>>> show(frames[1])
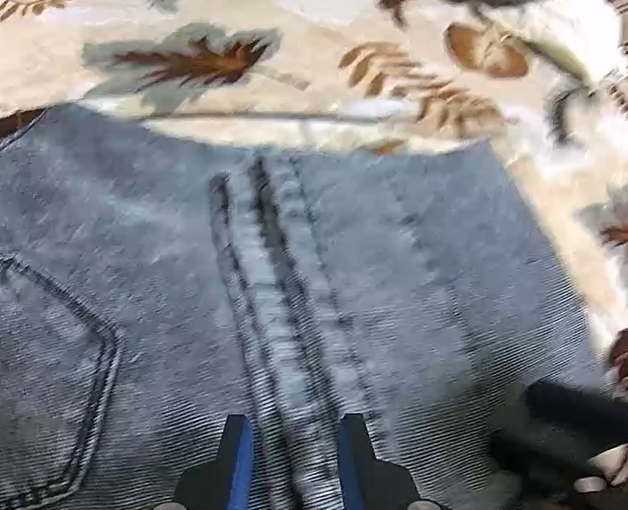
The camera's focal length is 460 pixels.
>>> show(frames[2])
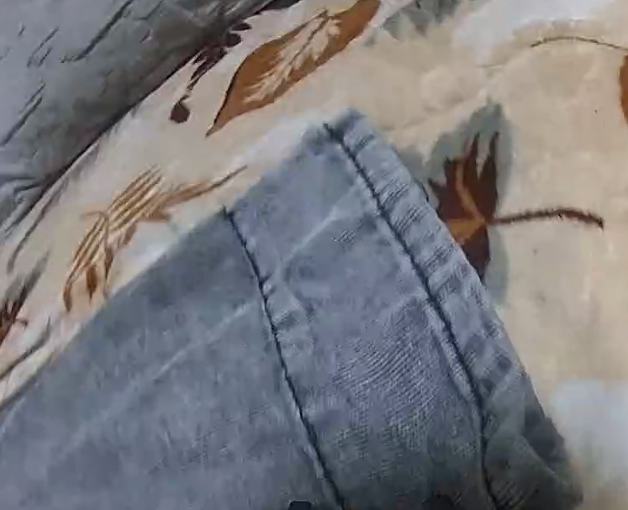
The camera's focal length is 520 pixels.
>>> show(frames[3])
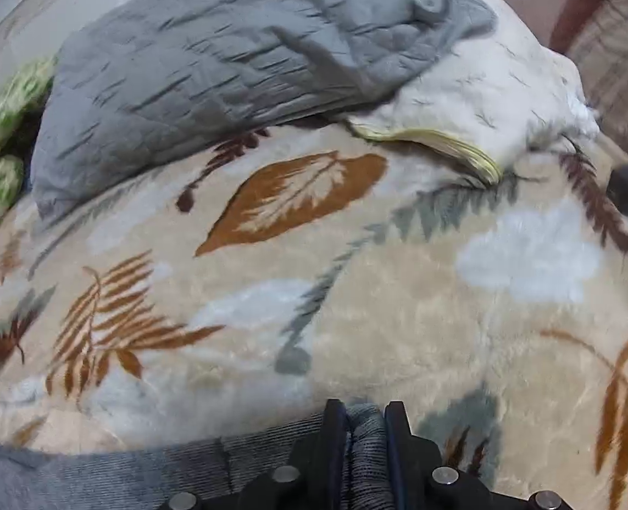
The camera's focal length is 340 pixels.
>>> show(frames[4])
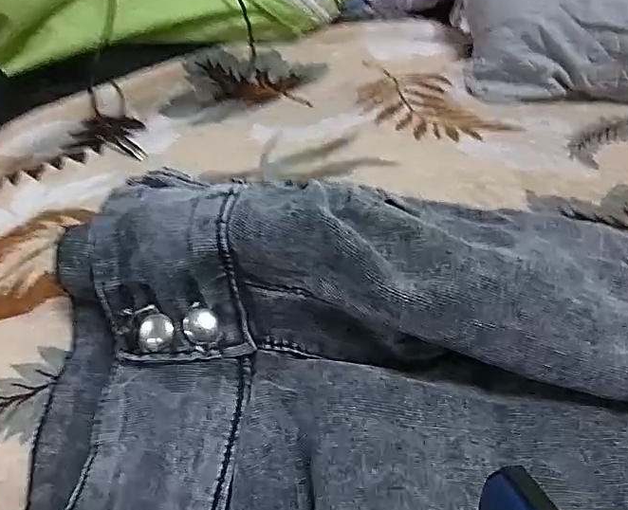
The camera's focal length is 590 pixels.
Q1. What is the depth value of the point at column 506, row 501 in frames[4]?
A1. 4.0 in

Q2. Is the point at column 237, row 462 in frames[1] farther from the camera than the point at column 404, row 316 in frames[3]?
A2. no

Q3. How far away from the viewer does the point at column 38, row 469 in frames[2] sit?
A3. 7.4 in

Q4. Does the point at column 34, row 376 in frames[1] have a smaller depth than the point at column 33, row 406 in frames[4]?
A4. yes

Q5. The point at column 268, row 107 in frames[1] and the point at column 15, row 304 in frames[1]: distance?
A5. 7.3 in

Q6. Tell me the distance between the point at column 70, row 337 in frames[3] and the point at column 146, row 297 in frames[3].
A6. 3.1 in

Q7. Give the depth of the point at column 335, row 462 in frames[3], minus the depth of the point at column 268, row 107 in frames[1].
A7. -7.6 in

